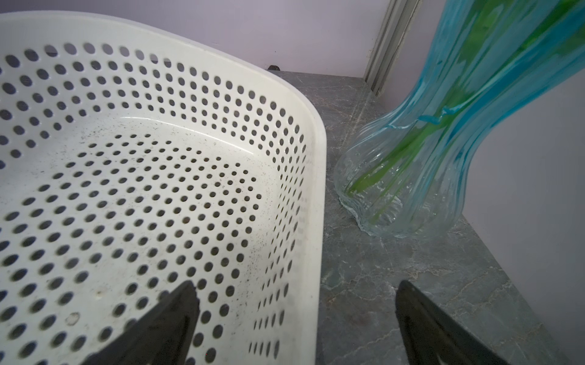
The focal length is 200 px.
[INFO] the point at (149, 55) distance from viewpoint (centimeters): 18.1
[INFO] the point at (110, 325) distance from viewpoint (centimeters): 12.9
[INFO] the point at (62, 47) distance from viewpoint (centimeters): 16.2
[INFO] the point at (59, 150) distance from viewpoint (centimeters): 18.0
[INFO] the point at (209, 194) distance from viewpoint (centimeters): 19.1
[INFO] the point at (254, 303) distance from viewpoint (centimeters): 15.0
